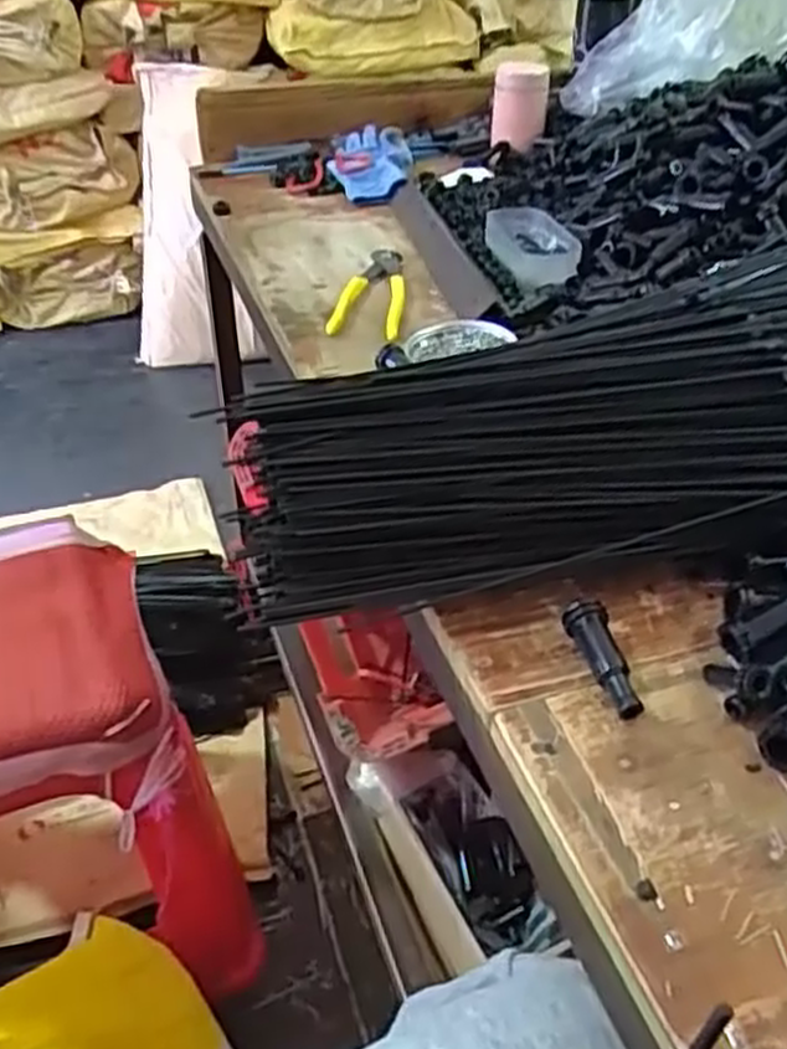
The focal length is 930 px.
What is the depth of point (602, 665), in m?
0.480
